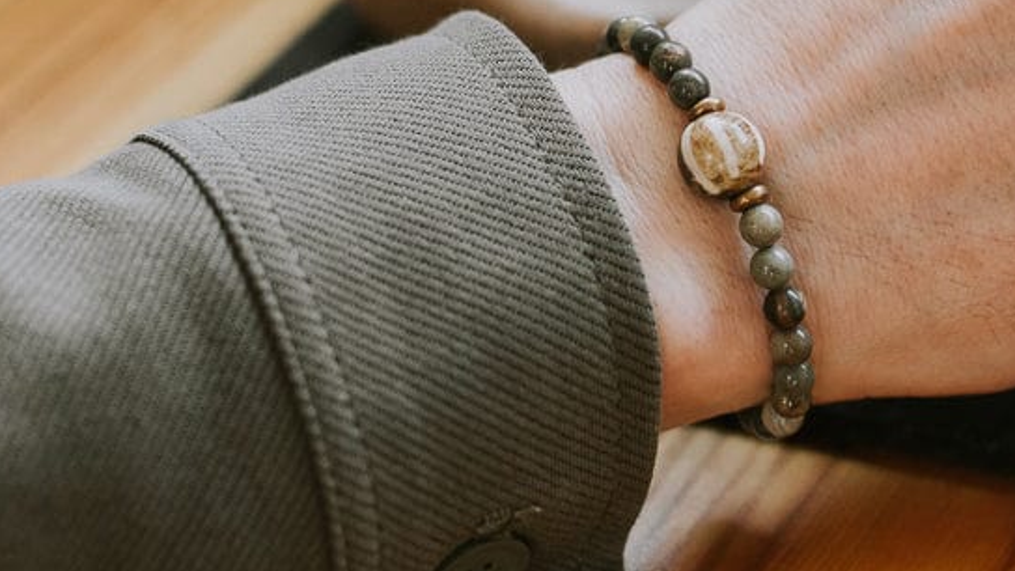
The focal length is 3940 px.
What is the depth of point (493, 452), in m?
0.591
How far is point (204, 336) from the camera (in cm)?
57.9
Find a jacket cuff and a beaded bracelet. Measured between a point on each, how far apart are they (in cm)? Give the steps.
Jacket cuff: at (443, 349), depth: about 58.8 cm
Beaded bracelet: at (750, 198), depth: about 61.8 cm
Offset in the image plane: about 5.0 cm
Depth offset = 61.8 - 58.8 = 3.0 cm
Straight-line distance = sqrt(offset in the image plane^2 + depth offset^2) = sqrt(5.0^2 + 3.0^2) = 5.8 cm
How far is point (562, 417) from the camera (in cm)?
59.6
